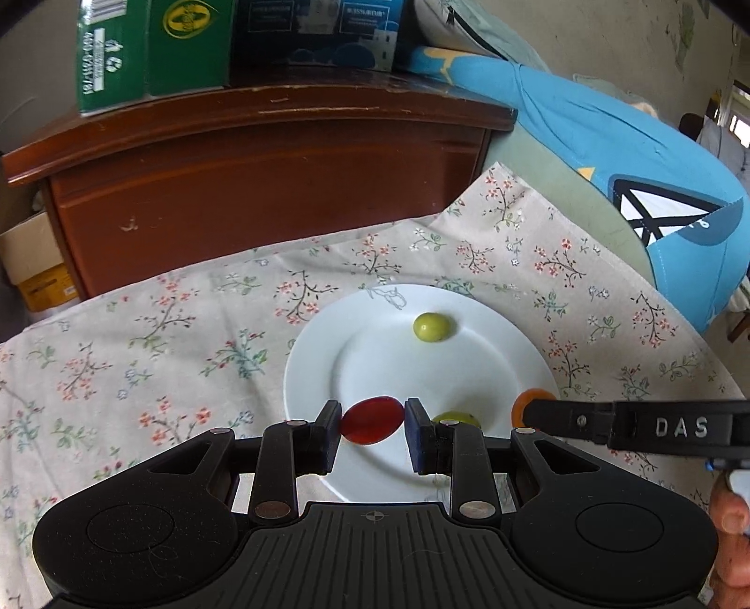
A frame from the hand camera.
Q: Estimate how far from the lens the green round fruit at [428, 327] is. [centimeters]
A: 26.4
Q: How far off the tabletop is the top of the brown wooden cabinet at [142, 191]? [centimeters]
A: 16.0
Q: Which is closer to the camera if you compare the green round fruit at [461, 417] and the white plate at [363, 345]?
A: green round fruit
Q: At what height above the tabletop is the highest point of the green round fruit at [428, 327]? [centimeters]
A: 2.2
